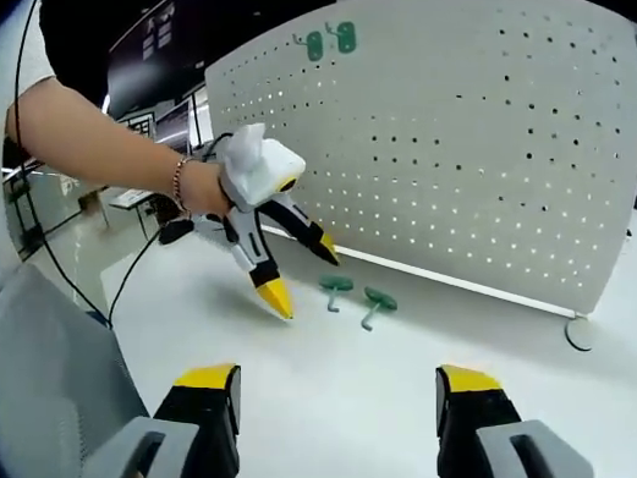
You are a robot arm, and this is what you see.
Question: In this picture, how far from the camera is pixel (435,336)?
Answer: ~23.7 cm

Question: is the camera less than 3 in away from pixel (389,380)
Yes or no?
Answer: no

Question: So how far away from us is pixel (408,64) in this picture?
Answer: ~22.2 cm

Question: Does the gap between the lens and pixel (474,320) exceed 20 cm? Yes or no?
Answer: yes

